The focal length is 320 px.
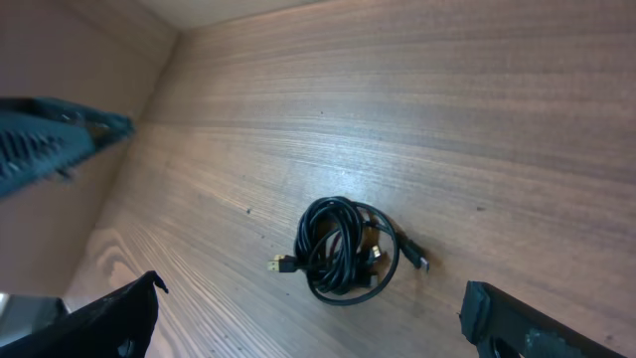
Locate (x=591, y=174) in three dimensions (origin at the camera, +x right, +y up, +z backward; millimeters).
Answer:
(228, 3, -263)

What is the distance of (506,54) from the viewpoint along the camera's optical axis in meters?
0.34

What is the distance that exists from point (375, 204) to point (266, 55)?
385 mm

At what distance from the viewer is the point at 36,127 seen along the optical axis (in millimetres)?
192

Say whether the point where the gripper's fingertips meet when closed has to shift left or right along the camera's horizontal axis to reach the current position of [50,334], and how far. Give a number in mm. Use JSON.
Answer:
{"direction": "left", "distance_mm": 51}

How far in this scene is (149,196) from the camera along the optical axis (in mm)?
715

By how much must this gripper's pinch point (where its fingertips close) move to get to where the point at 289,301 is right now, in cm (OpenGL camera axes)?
(-3.1, -12.0, -30.8)

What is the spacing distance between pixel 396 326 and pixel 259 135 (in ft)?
1.18

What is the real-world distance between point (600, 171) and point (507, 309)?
0.867 ft

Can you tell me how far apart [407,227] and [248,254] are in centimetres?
24.1

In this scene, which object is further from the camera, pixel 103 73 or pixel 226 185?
pixel 103 73

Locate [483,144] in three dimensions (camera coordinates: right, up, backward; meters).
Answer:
(0.169, 0.034, -0.321)

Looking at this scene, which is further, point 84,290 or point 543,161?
point 84,290

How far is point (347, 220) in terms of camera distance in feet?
1.19

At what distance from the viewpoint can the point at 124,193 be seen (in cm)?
79.9

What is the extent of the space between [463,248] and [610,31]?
0.23 metres

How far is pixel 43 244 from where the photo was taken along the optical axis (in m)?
0.78

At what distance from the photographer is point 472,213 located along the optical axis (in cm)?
30.8

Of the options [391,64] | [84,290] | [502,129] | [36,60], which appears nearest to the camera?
[502,129]

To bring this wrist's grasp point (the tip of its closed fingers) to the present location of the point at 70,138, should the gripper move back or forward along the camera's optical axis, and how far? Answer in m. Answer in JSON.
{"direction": "forward", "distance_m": 0.106}

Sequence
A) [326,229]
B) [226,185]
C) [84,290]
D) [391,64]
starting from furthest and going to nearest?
1. [84,290]
2. [226,185]
3. [391,64]
4. [326,229]

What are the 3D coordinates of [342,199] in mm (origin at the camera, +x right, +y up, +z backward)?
(32, -24, -368)

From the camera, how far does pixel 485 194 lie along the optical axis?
30.6cm

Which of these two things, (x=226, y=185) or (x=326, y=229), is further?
(x=226, y=185)

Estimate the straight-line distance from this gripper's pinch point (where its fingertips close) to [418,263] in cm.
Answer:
24.3

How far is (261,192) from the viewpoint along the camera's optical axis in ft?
1.63

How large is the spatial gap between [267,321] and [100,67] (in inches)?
30.11
